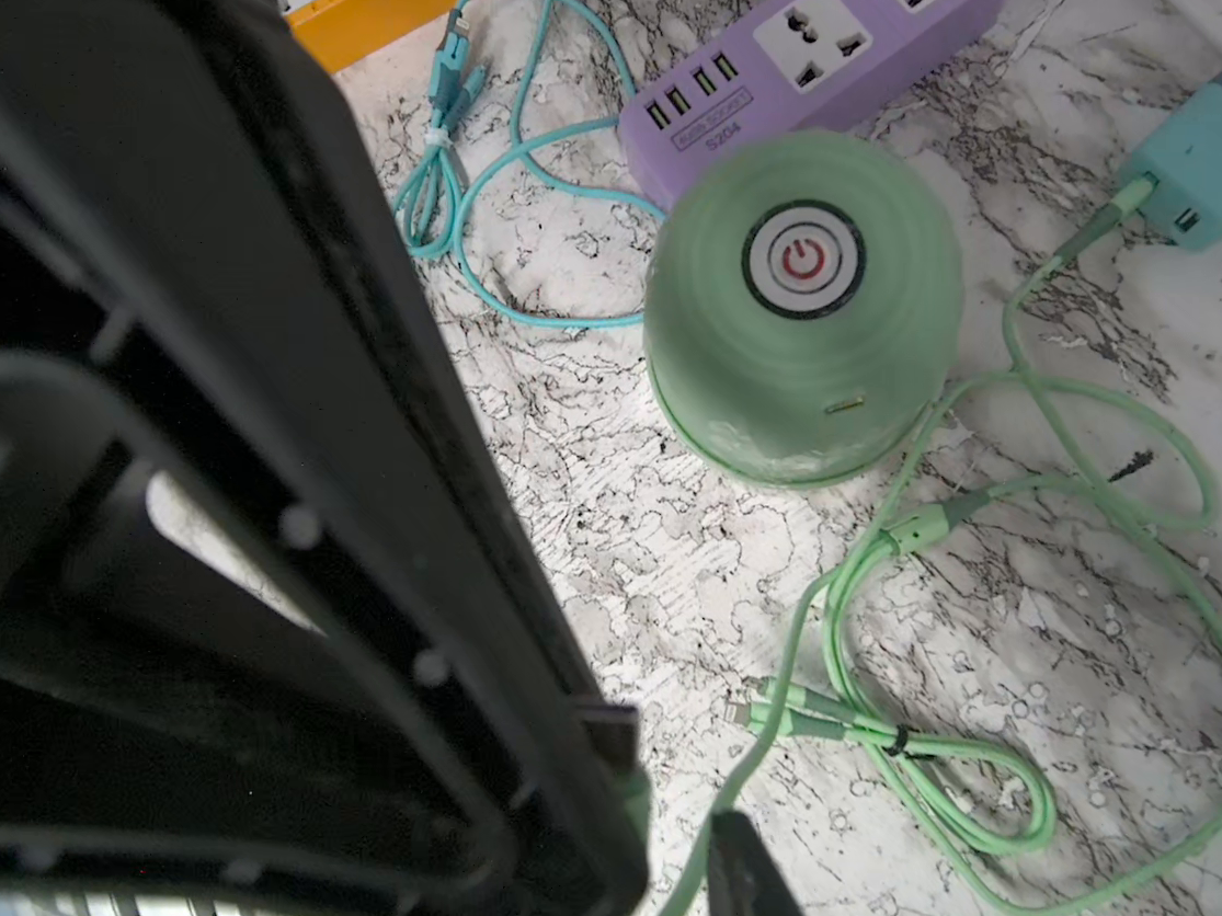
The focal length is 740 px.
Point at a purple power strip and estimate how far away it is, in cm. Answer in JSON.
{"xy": [898, 0], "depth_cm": 28.1}
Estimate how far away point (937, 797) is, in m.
0.251
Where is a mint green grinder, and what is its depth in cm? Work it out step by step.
Position in the image: (803, 283)
Edge pixels: (647, 290), (958, 328)
Apparent span = sqrt((958 - 647)^2 + (328 - 290)^2) = 313 px
Physical span: about 7.7 cm
Depth = focal length * physical span / apparent span = 740 * 7.7 / 313 = 18.2 cm
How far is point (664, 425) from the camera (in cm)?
29.7
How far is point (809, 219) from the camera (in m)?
0.184
